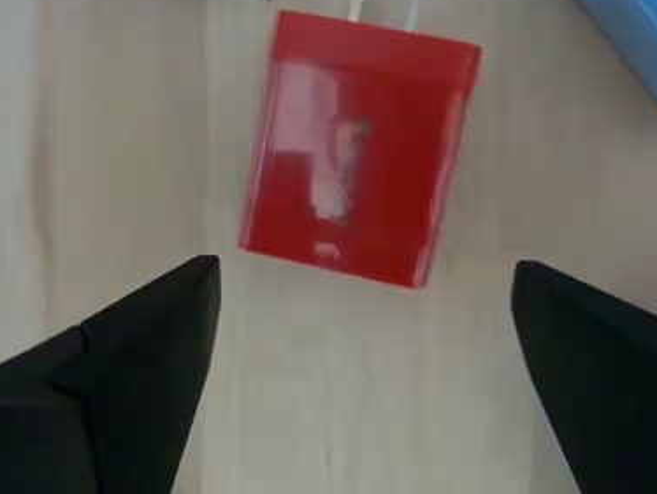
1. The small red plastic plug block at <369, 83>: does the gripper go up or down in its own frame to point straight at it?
up
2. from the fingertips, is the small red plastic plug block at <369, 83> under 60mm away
yes
